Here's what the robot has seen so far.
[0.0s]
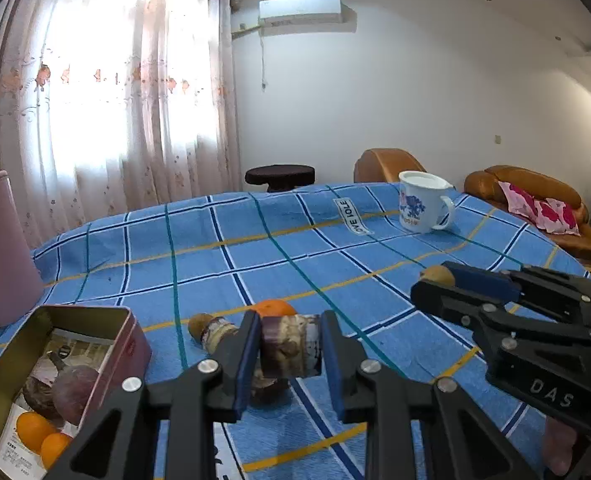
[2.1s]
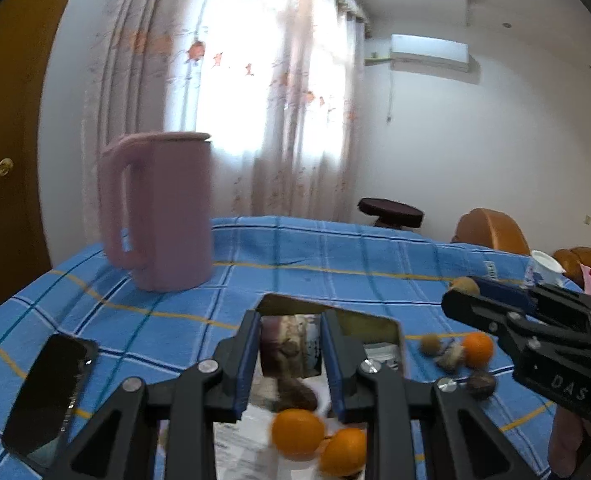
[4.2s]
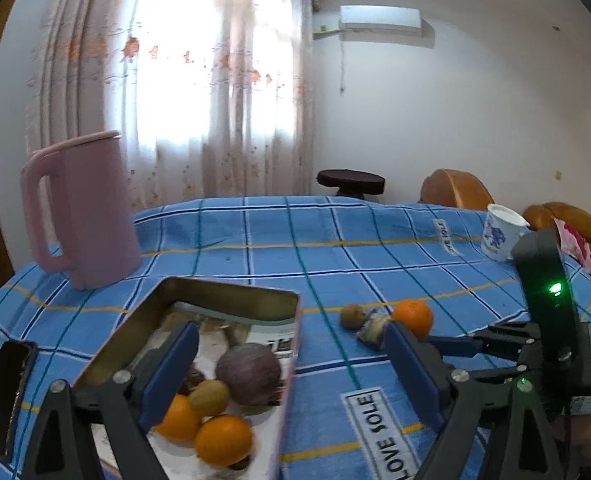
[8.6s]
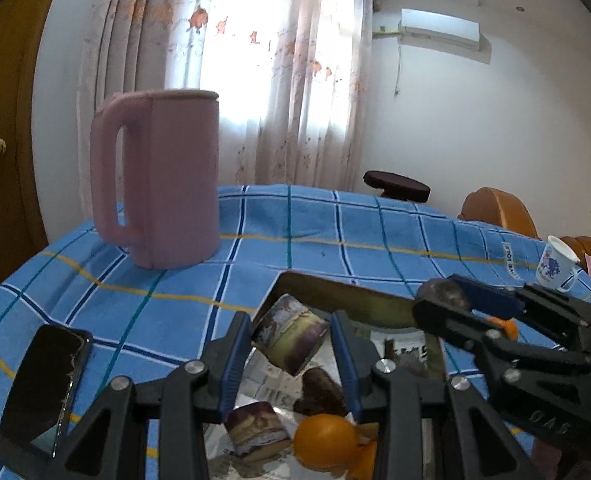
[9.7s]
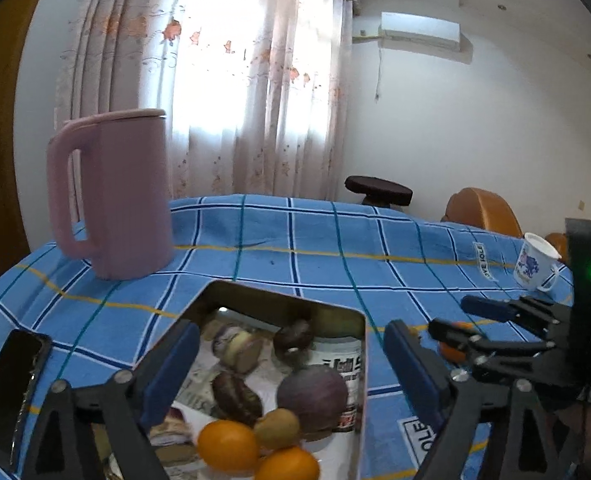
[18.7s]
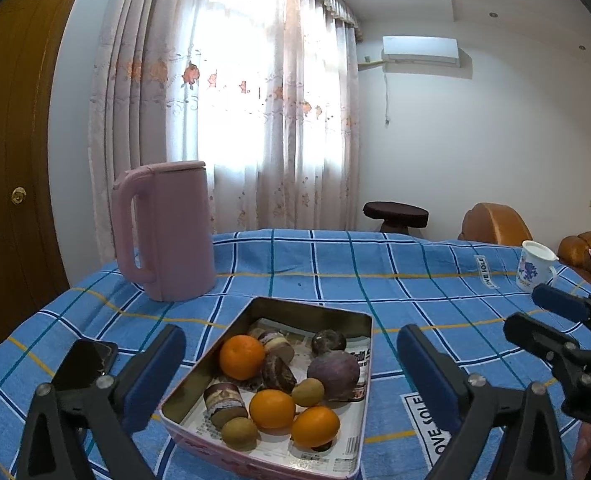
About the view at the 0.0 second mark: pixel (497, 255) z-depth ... 32.4 cm
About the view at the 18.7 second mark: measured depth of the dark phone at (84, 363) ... 19.7 cm
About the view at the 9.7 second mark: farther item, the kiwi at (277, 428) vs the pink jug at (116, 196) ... The pink jug
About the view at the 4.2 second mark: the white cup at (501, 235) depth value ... 39.2 cm
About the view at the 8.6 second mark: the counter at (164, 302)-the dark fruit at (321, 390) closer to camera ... The dark fruit
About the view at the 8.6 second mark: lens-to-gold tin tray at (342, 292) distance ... 23.2 cm
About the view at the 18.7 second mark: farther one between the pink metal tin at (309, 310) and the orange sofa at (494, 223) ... The orange sofa
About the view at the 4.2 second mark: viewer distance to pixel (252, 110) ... 154.3 cm
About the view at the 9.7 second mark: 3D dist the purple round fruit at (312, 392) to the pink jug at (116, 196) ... 28.8 cm
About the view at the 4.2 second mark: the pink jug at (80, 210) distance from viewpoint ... 24.7 cm
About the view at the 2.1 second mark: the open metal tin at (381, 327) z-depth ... 24.5 cm
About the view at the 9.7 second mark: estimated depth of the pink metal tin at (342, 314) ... 21.8 cm
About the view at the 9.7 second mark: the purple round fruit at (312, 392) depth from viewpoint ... 13.5 cm
